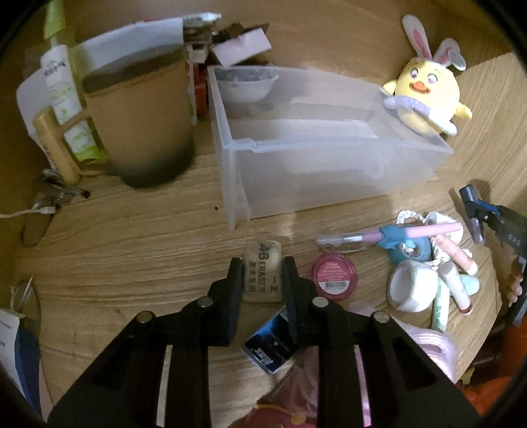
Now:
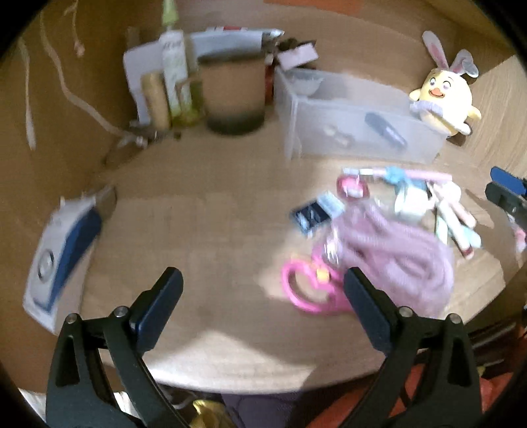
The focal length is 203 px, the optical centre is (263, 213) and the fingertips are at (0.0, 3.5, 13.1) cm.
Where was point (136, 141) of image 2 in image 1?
[41, 212]
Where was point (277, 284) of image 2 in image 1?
out of view
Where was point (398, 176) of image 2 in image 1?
[396, 240]
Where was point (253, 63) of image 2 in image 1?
[158, 74]
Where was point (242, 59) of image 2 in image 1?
[143, 70]
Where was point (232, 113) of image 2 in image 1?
[139, 159]
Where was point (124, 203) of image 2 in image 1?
[48, 313]
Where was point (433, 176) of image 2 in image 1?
[439, 230]
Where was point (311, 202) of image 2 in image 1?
[272, 317]
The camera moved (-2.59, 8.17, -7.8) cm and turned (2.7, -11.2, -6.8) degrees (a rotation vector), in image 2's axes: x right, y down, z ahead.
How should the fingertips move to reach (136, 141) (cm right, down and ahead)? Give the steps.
In image 1: (41, 212)
Lens distortion: too large to triangulate
Estimated depth ~ 24.0 cm
Right of the camera ~ -18.5 cm
Down from the camera ~ -10.4 cm
Offset = (right, down, depth) - fingertips = (-18.5, -10.4, 24.0) - (0.0, 3.5, 13.1) = (-18.5, -13.9, 10.9) cm
Is that point where the fingertips would close? no
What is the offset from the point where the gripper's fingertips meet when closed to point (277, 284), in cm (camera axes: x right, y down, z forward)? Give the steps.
In image 1: out of view, so can't triangulate
Estimated depth ~ 14.6 cm
Right of the camera ~ 1.1 cm
Down from the camera ~ 5.4 cm
Offset = (right, down, depth) - fingertips = (1.1, 5.4, 14.6) - (0.0, 3.5, 13.1) = (1.1, 1.9, 1.5) cm
Is that point where the fingertips would close? no
